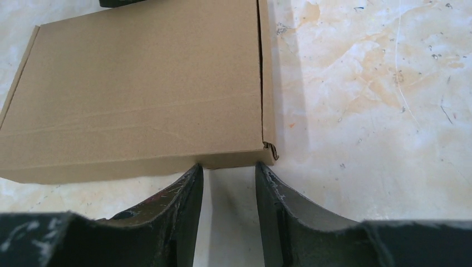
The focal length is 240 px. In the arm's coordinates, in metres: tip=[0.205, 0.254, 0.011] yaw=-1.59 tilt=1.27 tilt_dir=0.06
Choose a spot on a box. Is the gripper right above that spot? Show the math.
Box: at (139, 97)
Where the gripper would land: (229, 168)
Error right in the picture ≈ -0.055 m
Error up in the picture ≈ 0.045 m
Picture right, in the arm's axes = (cos(yaw), sin(yaw)) = (cos(-1.59), sin(-1.59)) = (-0.019, -1.000)
Picture up, in the arm's axes = (-sin(yaw), cos(yaw)) = (1.000, -0.019)
Move = error right * picture right + error up * picture up = -0.055 * (-0.019, -1.000) + 0.045 * (1.000, -0.019) = (0.046, 0.054) m
New position = tip + move = (0.205, 0.254) + (0.046, 0.054) = (0.251, 0.308) m
Length of the move = sqrt(0.046^2 + 0.054^2) = 0.071 m
Lined up (within 0.02 m)? 0.071 >= 0.02, so no
